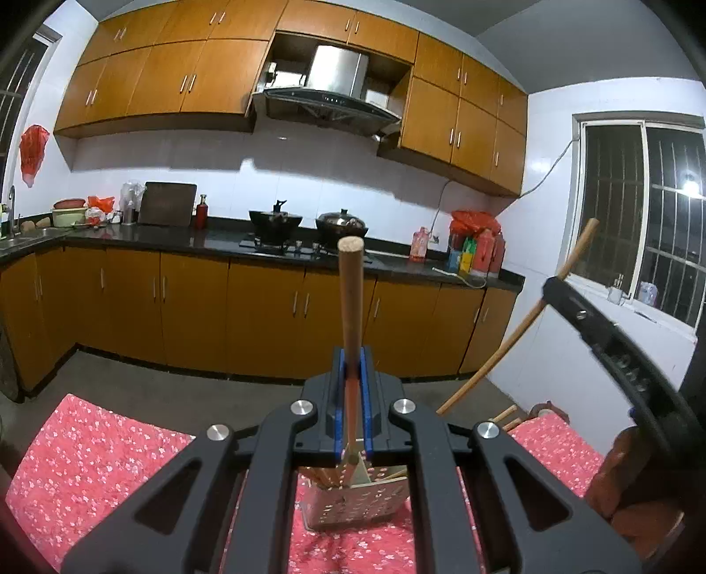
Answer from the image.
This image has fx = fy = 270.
Between the perforated metal holder @ (353, 507) and pixel (226, 157), what's the distance? Use metres. Number only. 1.91
Which is nearer to us in this shot, the perforated metal holder @ (353, 507) or pixel (226, 157)? perforated metal holder @ (353, 507)
Find the distance between pixel (460, 71) and the camera. Use metres. Number only. 1.36
Is pixel (432, 203) in front of pixel (145, 425), as seen from the camera? Reply YES or NO. NO.
What's the camera depth reading for pixel (257, 307)? Use metres. Number only. 1.31
Checking: how far is pixel (138, 228) from my camera right now? Use metres. Number only. 1.30
More than 0.6 meters between the camera and pixel (172, 155)? Reply YES or NO. YES.
How far apart are pixel (257, 307) and pixel (460, 71) in real space, point to point? Use metres. Number only. 2.07
